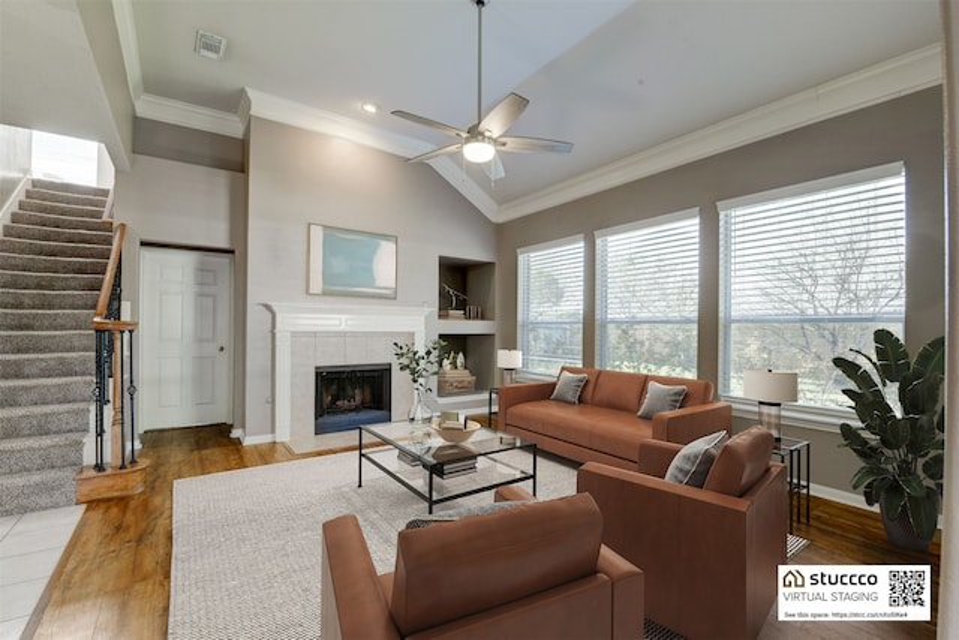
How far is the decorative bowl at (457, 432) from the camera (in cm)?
325.6
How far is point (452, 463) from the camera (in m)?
2.898
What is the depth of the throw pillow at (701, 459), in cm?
198.4
